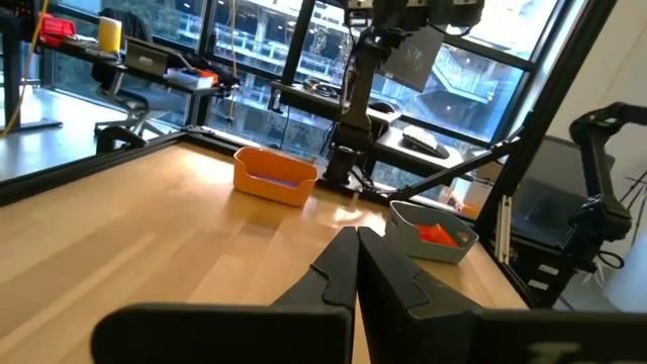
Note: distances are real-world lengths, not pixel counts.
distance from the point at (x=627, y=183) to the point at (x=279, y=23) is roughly 365 cm
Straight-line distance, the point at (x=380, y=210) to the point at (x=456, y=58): 317 cm.
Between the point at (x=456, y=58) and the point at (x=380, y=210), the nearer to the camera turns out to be the point at (x=380, y=210).
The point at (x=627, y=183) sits 301 cm from the camera.
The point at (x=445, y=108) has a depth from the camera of 348 cm.
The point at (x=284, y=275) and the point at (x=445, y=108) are 347 cm apart.
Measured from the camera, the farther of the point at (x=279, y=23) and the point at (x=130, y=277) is the point at (x=279, y=23).
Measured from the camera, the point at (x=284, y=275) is 42 cm away.
